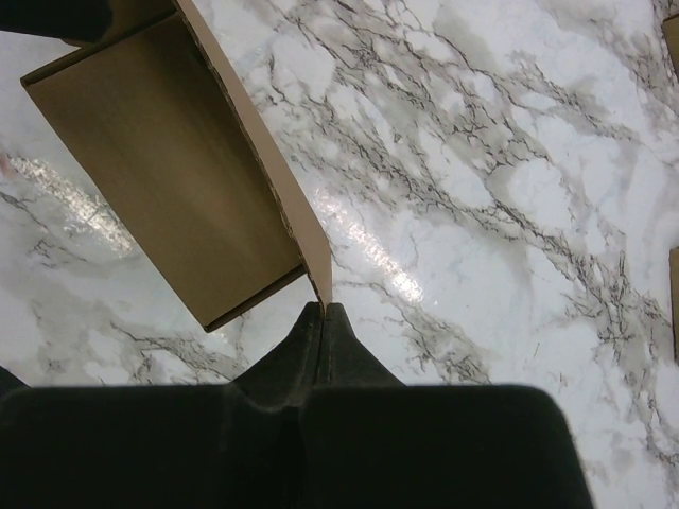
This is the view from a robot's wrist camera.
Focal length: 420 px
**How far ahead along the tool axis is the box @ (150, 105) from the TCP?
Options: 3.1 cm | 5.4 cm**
5.4 cm

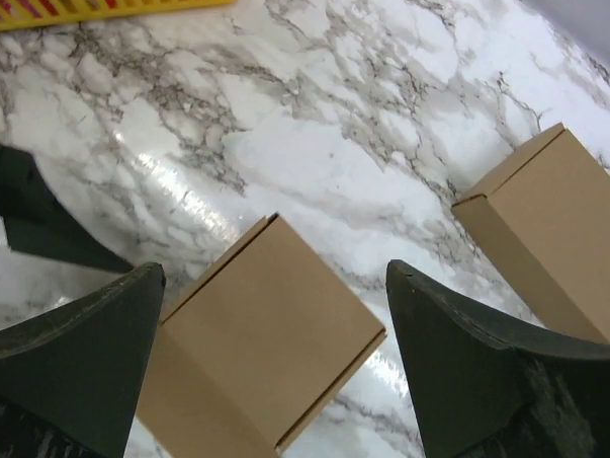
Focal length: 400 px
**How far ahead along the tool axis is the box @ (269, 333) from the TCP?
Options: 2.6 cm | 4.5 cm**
2.6 cm

